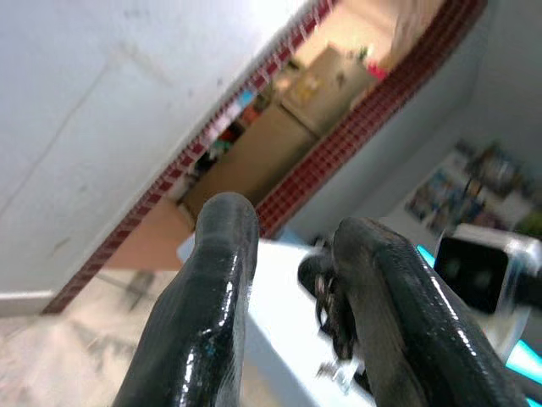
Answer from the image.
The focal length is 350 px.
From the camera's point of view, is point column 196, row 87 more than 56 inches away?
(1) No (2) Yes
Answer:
(1) No
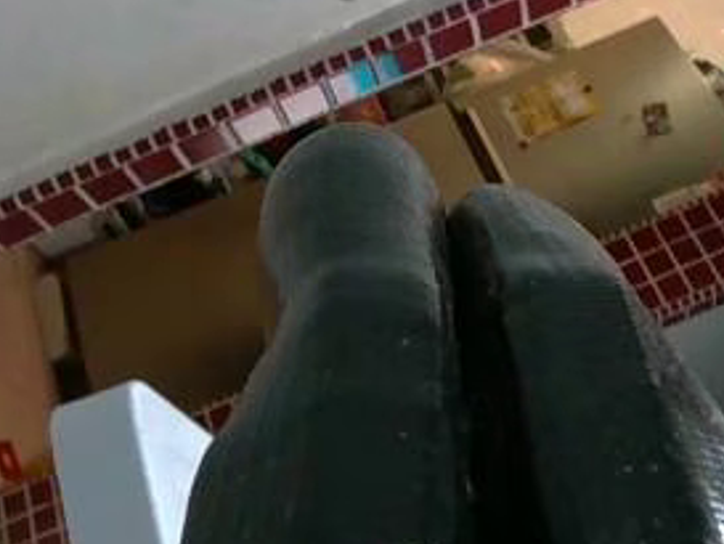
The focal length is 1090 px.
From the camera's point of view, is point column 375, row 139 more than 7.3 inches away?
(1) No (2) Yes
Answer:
(1) No
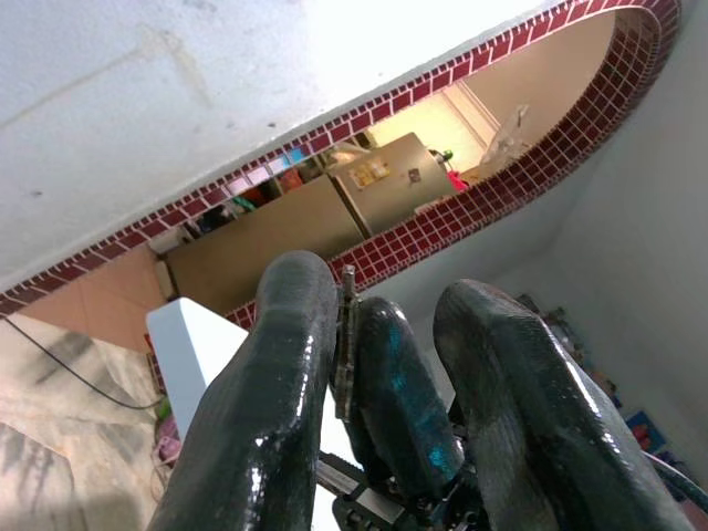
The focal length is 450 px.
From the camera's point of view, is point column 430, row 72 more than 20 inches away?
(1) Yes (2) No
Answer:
(1) Yes
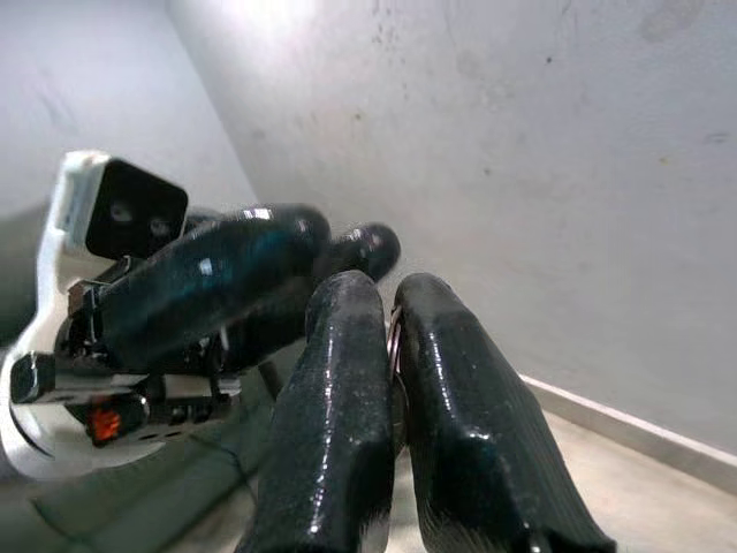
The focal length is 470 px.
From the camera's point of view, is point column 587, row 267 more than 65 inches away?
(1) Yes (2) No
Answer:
(2) No
